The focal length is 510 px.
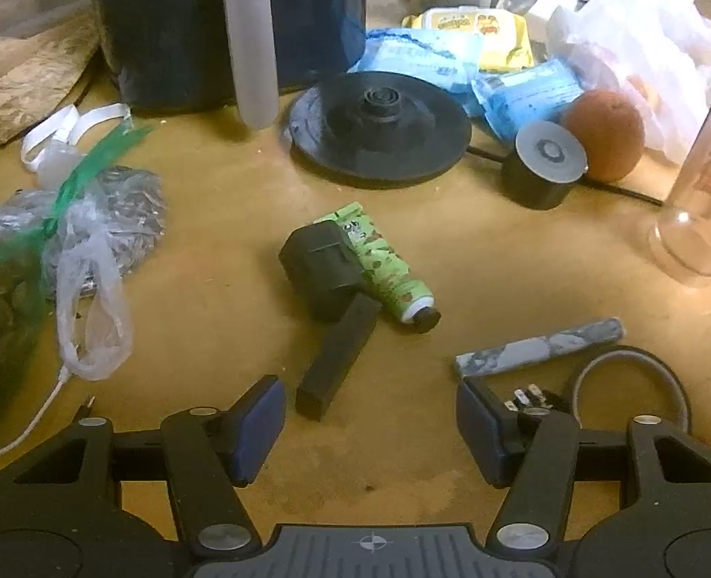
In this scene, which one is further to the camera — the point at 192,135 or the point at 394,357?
the point at 192,135

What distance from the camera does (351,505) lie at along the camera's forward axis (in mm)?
218

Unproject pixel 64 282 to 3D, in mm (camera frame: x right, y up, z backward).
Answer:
(-166, 2, -255)

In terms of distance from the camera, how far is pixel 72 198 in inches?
11.34

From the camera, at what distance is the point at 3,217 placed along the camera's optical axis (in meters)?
0.27

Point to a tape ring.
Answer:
[626,382]

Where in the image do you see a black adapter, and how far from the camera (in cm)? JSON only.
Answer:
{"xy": [318, 261], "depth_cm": 25.9}

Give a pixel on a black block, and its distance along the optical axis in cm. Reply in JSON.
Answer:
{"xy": [339, 355], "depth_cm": 23.7}

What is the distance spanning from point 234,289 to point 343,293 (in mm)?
70

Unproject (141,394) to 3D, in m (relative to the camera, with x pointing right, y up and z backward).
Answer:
(-0.112, -0.056, -0.245)

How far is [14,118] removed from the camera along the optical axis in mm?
369

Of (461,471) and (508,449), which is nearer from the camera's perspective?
(508,449)

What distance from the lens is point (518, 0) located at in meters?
0.43

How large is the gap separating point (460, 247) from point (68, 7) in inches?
20.05

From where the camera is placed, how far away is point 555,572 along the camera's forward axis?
5.3 cm

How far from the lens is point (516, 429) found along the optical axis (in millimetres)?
101

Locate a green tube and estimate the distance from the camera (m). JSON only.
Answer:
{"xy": [385, 267], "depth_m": 0.276}

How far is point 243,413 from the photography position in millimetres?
104

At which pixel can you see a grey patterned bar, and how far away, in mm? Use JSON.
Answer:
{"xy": [539, 349], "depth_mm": 259}

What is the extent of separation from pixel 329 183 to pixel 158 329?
0.15 metres

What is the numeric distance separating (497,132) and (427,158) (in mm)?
76

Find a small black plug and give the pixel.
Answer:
[524, 403]

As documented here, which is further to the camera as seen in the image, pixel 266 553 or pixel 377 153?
pixel 377 153
